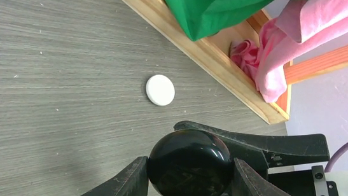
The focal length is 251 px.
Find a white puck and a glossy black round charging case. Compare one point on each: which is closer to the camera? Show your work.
White puck: at (160, 89), depth ≈ 39.1 cm
Glossy black round charging case: at (190, 167), depth ≈ 13.1 cm
Depths: 13.1 < 39.1
Closer to the camera: glossy black round charging case
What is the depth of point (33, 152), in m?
0.28
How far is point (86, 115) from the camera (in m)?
0.32
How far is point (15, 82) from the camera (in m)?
0.27
